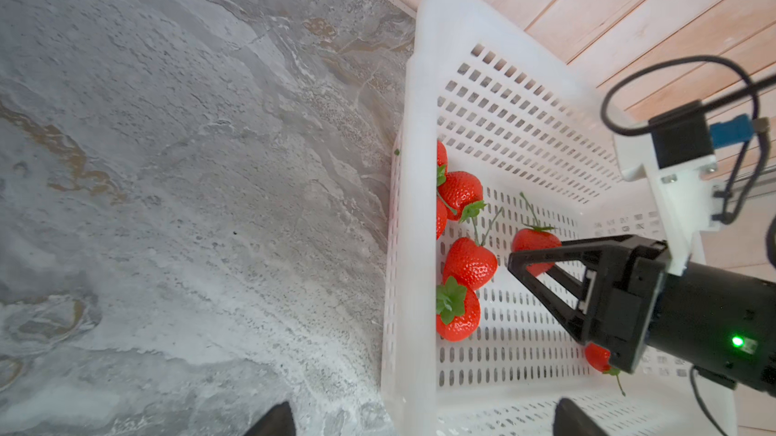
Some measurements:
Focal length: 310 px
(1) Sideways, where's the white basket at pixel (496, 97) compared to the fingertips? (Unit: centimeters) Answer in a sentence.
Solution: The lateral move that lines the hand up with the white basket at pixel (496, 97) is 5.5 cm to the right.
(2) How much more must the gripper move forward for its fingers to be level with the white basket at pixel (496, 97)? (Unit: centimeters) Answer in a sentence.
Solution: Counting only the direction the gripper points, the white basket at pixel (496, 97) is ahead of the jaw tips by 18.7 cm.
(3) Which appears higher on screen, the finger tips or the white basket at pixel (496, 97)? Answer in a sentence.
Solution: The white basket at pixel (496, 97) is higher in the photo.
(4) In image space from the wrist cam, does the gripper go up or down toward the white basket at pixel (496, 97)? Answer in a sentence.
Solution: In the camera picture, the jaws need to travel toward the white basket at pixel (496, 97) by going up.
